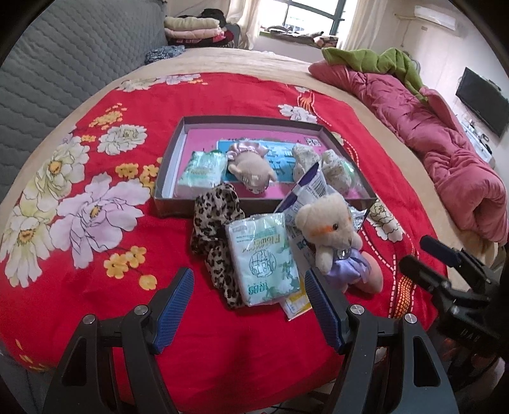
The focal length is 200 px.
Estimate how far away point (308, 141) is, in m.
0.382
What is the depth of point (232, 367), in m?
0.142
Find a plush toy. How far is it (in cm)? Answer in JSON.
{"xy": [251, 168], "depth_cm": 23.7}
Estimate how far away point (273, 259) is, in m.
0.173
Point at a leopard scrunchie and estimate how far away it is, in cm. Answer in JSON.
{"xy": [213, 229], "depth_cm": 19.0}
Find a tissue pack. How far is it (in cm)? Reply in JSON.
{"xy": [200, 170], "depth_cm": 23.6}
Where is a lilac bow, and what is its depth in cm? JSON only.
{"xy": [348, 268], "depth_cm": 16.8}
